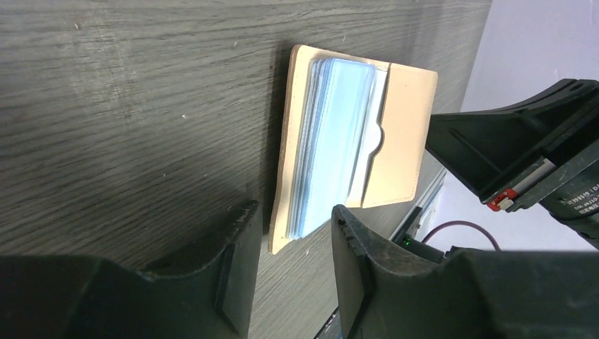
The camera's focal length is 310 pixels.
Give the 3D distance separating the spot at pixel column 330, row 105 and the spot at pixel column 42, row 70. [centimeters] 11.1
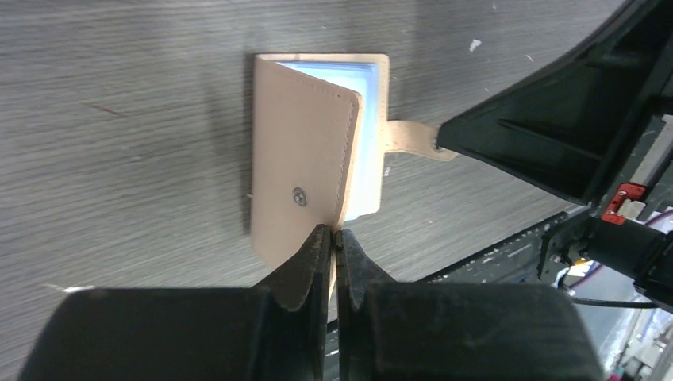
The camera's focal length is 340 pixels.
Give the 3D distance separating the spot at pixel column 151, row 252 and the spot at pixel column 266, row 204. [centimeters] 6.7
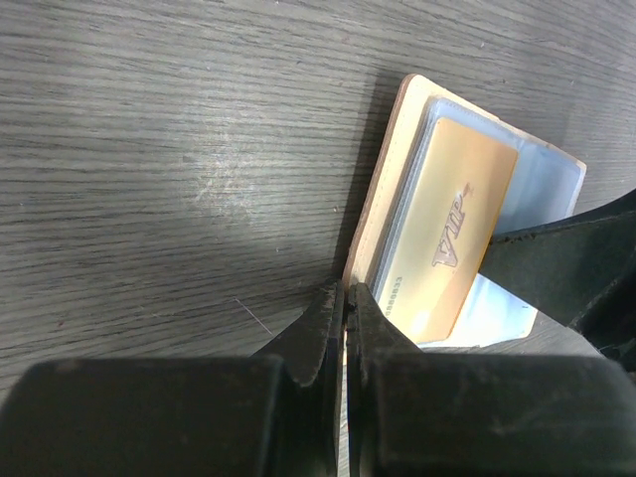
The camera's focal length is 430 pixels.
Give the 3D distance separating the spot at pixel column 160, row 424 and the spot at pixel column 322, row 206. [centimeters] 11.0
